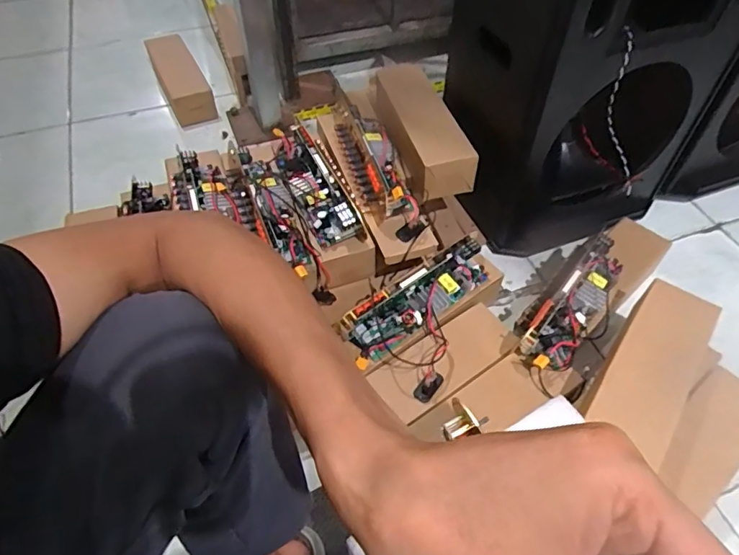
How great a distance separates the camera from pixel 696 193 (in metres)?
1.02

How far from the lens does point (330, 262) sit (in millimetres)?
745

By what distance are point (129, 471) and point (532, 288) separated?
2.497ft

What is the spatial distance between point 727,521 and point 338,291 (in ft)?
2.04

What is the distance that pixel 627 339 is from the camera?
659 mm

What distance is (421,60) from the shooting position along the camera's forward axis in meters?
1.32

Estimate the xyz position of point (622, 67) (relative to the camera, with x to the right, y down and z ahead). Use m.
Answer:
(0.345, -0.286, 0.677)

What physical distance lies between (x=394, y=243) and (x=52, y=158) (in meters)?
0.90

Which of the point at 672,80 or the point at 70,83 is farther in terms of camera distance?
the point at 70,83

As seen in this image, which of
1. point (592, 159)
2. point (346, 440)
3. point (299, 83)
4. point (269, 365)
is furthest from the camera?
point (299, 83)

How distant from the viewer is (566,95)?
690 mm

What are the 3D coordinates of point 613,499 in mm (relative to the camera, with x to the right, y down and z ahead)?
(69, 62, 140)

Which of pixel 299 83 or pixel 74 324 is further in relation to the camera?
pixel 299 83

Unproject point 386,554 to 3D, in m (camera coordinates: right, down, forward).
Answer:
(0.005, 0.086, 0.154)

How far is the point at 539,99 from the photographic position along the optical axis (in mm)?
687

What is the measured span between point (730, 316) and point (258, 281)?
0.88 metres

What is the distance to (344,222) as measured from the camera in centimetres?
74.1

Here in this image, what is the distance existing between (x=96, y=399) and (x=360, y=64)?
4.099 ft

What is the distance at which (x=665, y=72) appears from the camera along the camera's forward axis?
27.69 inches

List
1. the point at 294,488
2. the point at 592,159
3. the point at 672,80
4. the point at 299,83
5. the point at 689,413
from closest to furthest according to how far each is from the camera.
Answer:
the point at 294,488 < the point at 689,413 < the point at 672,80 < the point at 592,159 < the point at 299,83

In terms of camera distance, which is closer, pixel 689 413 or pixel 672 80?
pixel 689 413

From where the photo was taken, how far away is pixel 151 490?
10.29 inches

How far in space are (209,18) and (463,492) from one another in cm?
155.1
